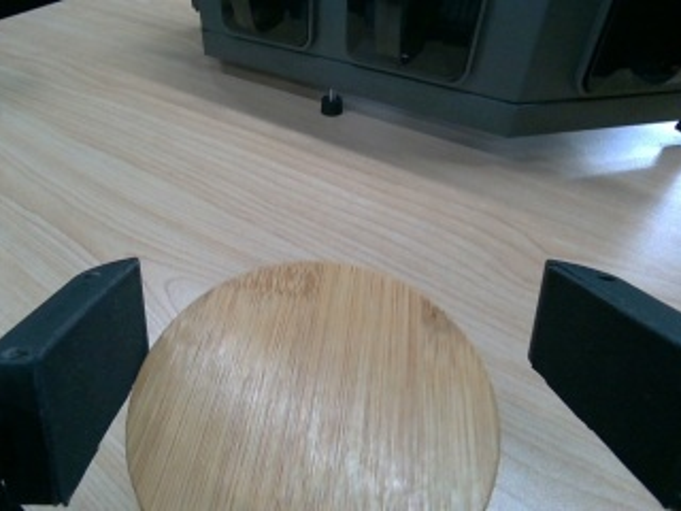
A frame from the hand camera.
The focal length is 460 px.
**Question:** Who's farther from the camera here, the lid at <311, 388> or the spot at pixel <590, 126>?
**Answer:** the spot at pixel <590, 126>

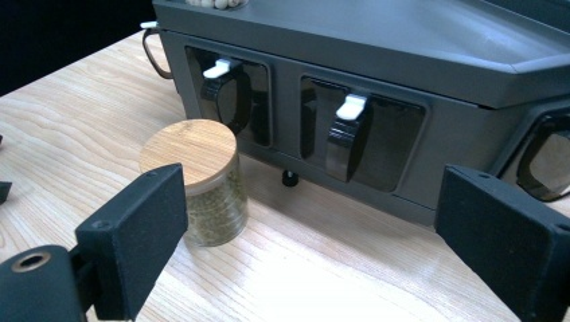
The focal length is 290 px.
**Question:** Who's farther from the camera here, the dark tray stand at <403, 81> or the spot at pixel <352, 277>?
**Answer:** the spot at pixel <352, 277>

